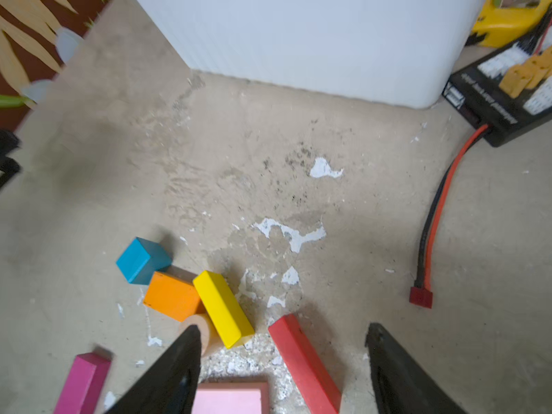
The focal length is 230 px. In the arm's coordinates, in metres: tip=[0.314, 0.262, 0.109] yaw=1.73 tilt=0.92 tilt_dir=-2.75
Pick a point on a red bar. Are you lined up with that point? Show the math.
Red bar: pixel (302, 358)
Going straight down, the gripper lands at: (316, 328)
Error right in the image ≈ -0.007 m
Error up in the image ≈ -0.015 m
Image right, in the arm's axes = (cos(yaw), sin(yaw)) = (cos(1.73), sin(1.73)) = (-0.159, 0.987)
Image up, in the arm's axes = (-sin(yaw), cos(yaw)) = (-0.987, -0.159)
Move = error right × image right + error up × image up = -0.007 × (-0.159, 0.987) + (-0.015) × (-0.987, -0.159) = (0.016, -0.005) m
Goal = tip + move = (0.314, 0.262) + (0.016, -0.005) = (0.330, 0.257) m
Length of the move = √(0.016² + (-0.005)²) = 0.017 m
Lined up (within 0.02 m)? 0.017 < 0.02, so yes
